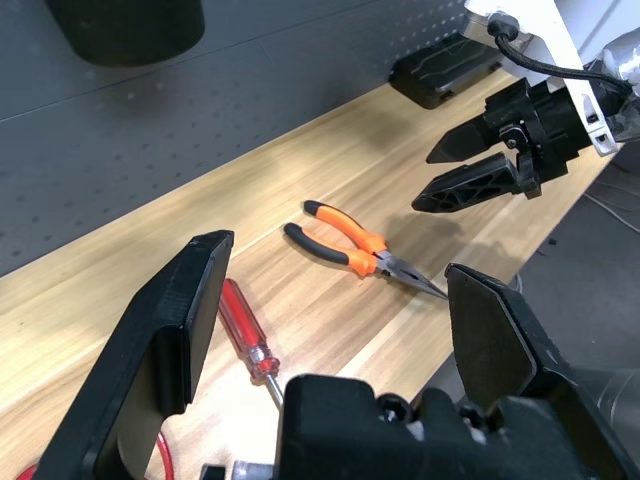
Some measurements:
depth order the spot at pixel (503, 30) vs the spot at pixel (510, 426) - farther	The spot at pixel (503, 30)
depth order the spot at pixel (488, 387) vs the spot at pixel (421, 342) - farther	The spot at pixel (421, 342)
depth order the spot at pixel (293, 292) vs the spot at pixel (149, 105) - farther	The spot at pixel (293, 292)
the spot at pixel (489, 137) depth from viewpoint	312 mm
